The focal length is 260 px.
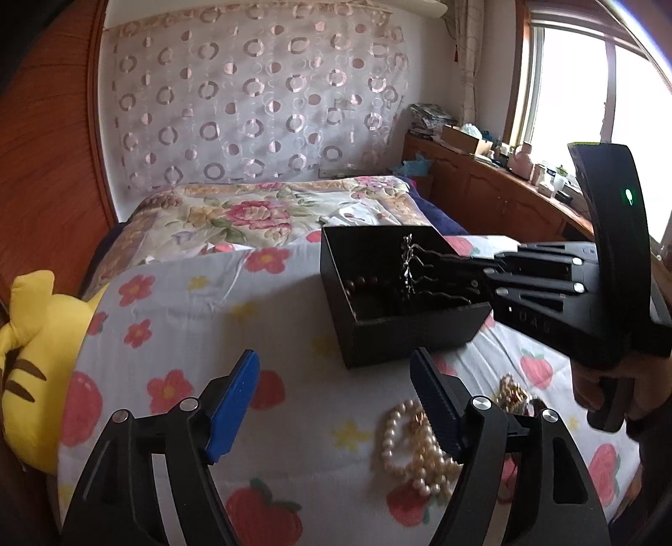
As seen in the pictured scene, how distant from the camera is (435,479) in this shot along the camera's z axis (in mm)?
122

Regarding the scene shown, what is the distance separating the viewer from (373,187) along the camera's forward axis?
4.028ft

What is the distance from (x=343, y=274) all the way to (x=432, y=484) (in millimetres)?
213

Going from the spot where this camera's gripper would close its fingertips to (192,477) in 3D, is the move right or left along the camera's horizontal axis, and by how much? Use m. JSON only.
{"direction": "left", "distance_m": 0.034}

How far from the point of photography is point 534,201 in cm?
101.3

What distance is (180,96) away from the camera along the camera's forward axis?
1180mm

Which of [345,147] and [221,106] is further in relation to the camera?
[345,147]

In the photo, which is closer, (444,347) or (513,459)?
(513,459)

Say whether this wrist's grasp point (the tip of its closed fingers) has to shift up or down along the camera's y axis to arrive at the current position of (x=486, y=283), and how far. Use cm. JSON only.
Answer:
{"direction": "up", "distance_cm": 3.6}

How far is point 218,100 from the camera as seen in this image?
1.311 metres

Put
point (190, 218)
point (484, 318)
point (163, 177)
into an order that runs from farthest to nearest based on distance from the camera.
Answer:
point (163, 177) > point (190, 218) > point (484, 318)

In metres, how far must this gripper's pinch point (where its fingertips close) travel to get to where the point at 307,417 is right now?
0.069

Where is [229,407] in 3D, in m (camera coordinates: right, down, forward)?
(-0.037, 0.042, 0.078)

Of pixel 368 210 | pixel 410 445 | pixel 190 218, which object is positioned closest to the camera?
pixel 410 445

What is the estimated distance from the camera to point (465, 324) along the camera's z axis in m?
0.191

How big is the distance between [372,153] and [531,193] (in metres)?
1.311

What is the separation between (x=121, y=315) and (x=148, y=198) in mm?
1103

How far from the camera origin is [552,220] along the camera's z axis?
92.7cm

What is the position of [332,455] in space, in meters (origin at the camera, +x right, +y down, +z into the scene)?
(-0.002, 0.111, 0.144)

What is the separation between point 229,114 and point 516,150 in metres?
1.959

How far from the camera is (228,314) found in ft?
0.747

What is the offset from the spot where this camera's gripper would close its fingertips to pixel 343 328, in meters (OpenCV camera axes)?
(0.006, -0.003, 0.060)

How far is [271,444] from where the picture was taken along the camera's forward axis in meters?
0.145

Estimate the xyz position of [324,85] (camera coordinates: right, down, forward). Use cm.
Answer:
(-8.1, -146.0, 147.4)

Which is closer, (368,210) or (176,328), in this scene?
(176,328)

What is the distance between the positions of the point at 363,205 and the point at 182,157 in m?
1.436

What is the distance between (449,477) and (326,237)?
9.08 inches
